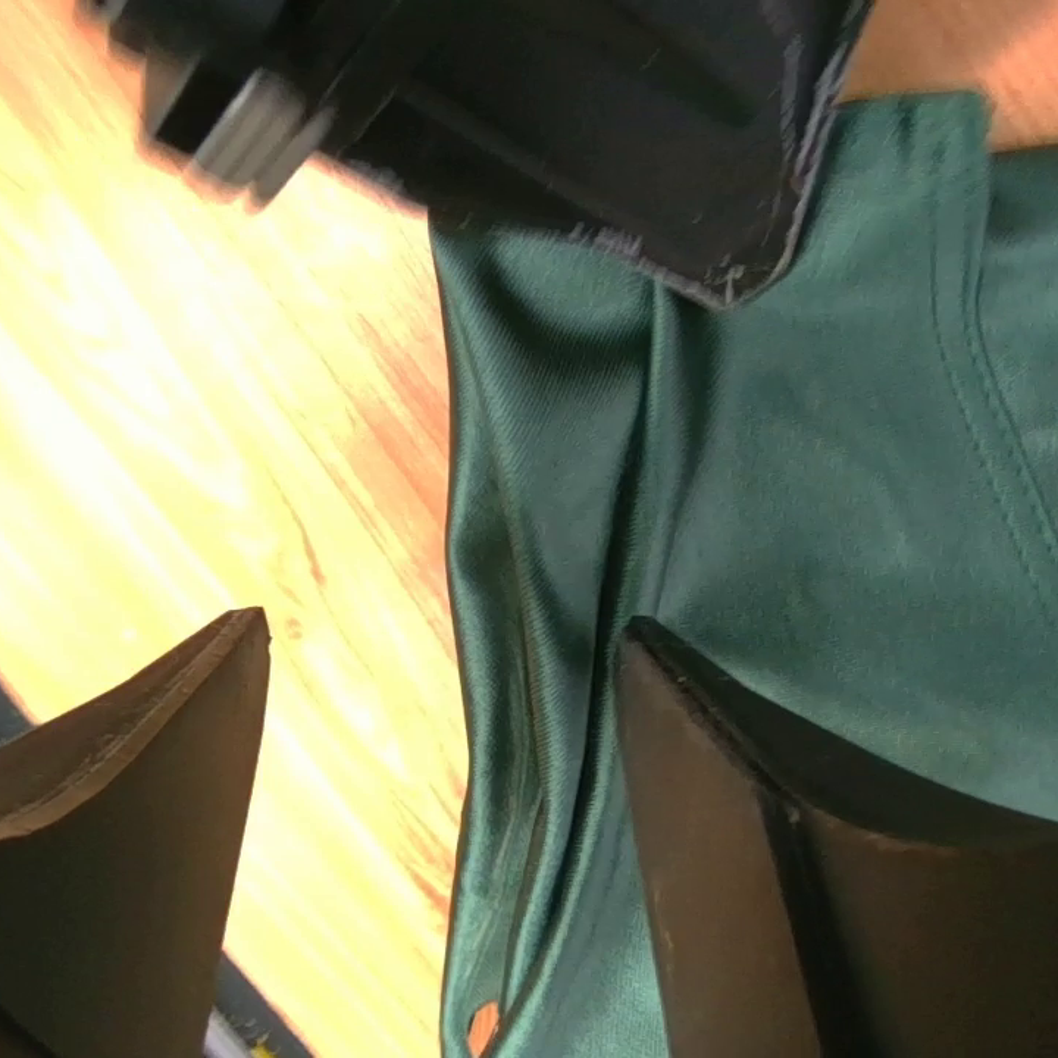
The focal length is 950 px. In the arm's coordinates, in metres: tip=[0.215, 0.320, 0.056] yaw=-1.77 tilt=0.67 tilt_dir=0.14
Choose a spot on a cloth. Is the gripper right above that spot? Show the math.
Cloth: pixel (983, 482)
Where the gripper would land: (489, 564)
Offset right in the image: about 0.086 m
Offset up in the image: about 0.020 m
Image right, in the arm's axes = (cos(yaw), sin(yaw)) = (cos(-1.77), sin(-1.77)) = (-0.198, -0.980)
Image up, in the arm's axes = (-sin(yaw), cos(yaw)) = (0.980, -0.198)
Move = offset right * image right + offset up * image up = 0.086 * (-0.198, -0.980) + 0.020 * (0.980, -0.198) = (0.003, -0.088) m
Target = tip + move = (0.215, 0.320) + (0.003, -0.088) = (0.218, 0.232) m
Distance to move = sqrt(0.003^2 + (-0.088)^2) = 0.088 m
Lined up (within 0.02 m)? 0.088 >= 0.02, so no
